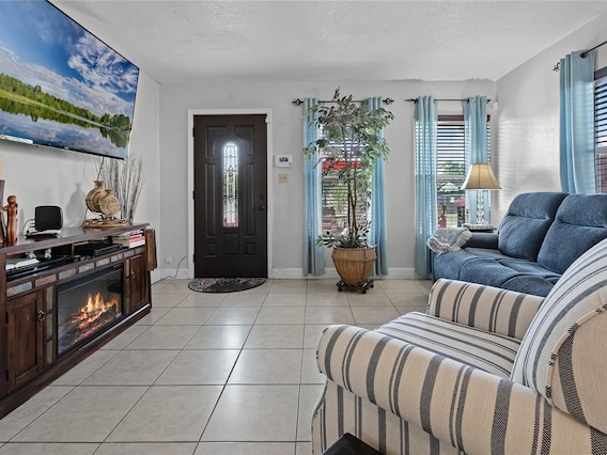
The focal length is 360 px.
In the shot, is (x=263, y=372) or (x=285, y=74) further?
(x=285, y=74)

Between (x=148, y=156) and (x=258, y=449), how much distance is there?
12.7 ft

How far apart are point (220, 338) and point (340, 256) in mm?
1722

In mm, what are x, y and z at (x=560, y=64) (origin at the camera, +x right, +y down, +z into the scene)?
(2345, -1485, 3256)

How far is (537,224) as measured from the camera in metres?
3.04

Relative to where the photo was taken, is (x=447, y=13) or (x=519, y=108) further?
(x=519, y=108)

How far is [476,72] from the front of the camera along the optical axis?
14.1 ft

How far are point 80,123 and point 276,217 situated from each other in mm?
2439

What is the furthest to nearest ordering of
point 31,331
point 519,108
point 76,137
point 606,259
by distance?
point 519,108 → point 76,137 → point 31,331 → point 606,259

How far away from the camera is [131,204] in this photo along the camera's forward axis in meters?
3.83

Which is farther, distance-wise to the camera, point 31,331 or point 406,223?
point 406,223

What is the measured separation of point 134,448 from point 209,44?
3.40 metres

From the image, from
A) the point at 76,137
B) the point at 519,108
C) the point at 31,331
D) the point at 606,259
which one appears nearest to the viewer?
the point at 606,259

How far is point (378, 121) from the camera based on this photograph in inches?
157

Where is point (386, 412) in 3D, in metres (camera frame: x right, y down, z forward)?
(0.24, 0.53, 1.02)

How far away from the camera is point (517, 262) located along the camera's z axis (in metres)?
2.89

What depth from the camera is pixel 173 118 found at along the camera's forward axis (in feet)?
15.7

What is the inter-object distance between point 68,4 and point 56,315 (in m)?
2.36

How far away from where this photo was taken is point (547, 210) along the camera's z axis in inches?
119

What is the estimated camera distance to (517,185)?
416 centimetres

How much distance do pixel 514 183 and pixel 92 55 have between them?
451cm

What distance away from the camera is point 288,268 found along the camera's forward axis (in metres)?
4.80

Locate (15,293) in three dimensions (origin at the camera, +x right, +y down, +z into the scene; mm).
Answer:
(-1498, 343, 1902)
